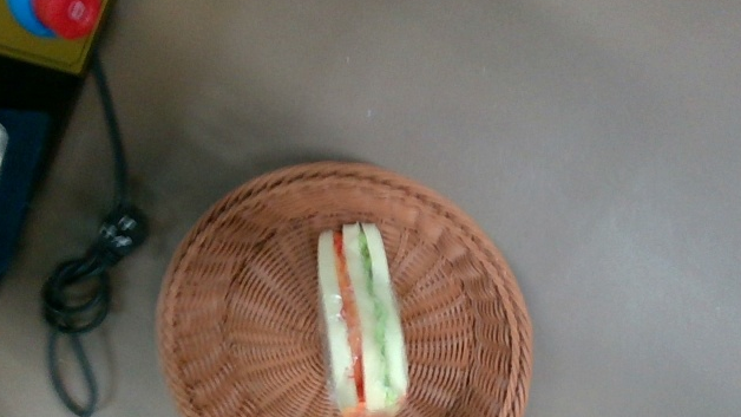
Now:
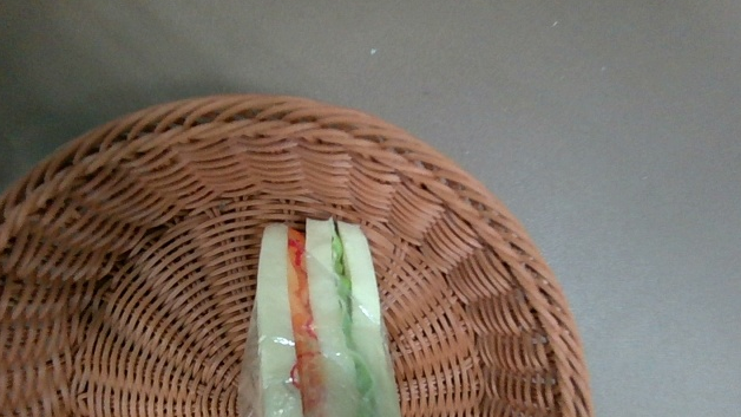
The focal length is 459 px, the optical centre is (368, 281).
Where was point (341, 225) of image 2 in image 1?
[364, 225]
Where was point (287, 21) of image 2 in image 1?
[314, 104]
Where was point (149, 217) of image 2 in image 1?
[254, 237]
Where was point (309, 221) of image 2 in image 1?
[345, 226]
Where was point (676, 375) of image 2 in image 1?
[613, 291]
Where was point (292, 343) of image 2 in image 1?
[340, 296]
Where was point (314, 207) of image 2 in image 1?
[347, 215]
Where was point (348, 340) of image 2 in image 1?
[370, 291]
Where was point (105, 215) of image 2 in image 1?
[231, 241]
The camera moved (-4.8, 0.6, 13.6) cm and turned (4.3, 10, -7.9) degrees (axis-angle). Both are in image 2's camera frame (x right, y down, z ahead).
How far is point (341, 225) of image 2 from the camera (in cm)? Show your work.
Match in image 1: (364, 225)
Lens distortion: small
Corrected for the turn = (364, 225) rotated by (-4.3, -10, 7.9) degrees = (289, 254)
Shift in x = 289 - 341 = -52 px
Pixels from centre = 289 - 368 = -79 px
Depth = (focal length · move right - pixels from centre · move ahead) / shift = (459 · (-4.8) - (-79) · 13.6) / (-52) = (-2203.2 - (-1074.4)) / (-52) = -1128.8 / (-52) = 21.7 cm
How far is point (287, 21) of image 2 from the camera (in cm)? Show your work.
Match in image 1: (314, 104)
Lens distortion: small
Corrected for the turn = (314, 104) rotated by (-4.3, -10, 7.9) degrees = (256, 126)
Shift in y = 126 - 21 = 105 px
Pixels from centre = 126 - 281 = -155 px
Depth = (focal length · move down - pixels from centre · move ahead) / shift = (459 · 0.6 - (-155) · 13.6) / 105 = (275.4 - (-2108)) / 105 = 2383.4 / 105 = 22.7 cm
